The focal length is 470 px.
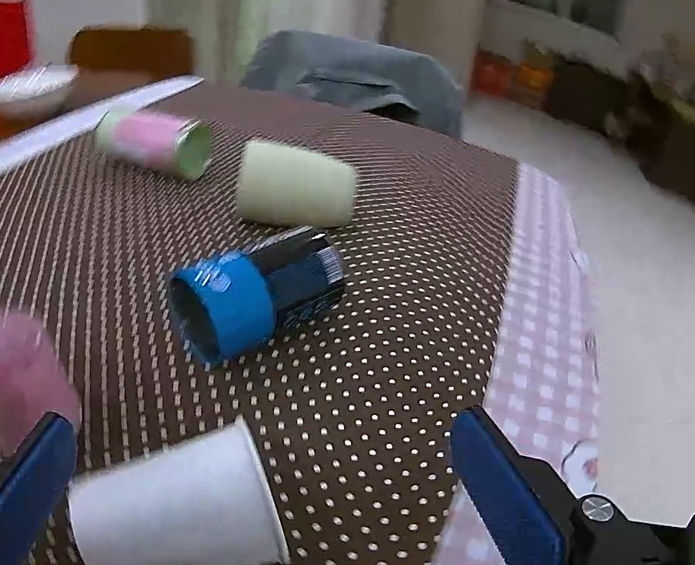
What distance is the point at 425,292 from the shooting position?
402 mm

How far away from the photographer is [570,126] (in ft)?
12.72

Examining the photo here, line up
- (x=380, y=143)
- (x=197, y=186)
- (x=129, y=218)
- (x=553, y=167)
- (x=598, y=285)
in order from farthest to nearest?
1. (x=553, y=167)
2. (x=598, y=285)
3. (x=380, y=143)
4. (x=197, y=186)
5. (x=129, y=218)

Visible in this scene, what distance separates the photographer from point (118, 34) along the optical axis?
3.232 ft

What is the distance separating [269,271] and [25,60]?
1.05 metres

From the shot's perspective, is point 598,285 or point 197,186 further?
point 598,285

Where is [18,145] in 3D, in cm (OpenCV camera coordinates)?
(-45.7, -20.0, 52.7)

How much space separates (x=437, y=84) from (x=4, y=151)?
82.1cm

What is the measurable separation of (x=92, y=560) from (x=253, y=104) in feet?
2.37

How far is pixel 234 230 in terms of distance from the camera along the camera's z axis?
0.43 metres

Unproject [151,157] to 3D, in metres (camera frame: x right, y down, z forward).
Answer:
(-0.211, -0.139, 0.469)

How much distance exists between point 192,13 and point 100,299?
237.9 cm

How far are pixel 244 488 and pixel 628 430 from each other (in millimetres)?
1469

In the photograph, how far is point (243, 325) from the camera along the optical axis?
0.906ft

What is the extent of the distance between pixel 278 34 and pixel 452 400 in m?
0.96

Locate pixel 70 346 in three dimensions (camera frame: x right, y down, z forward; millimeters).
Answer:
(-192, 46, 287)

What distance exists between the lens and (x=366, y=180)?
1.819 ft

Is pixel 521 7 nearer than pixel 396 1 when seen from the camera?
No

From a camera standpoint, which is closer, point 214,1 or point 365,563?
point 365,563

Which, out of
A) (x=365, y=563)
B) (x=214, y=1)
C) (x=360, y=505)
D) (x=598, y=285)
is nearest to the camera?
(x=365, y=563)

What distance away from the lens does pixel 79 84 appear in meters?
0.79

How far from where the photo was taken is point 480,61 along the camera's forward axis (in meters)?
4.12

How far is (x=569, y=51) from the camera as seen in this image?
4.00 m
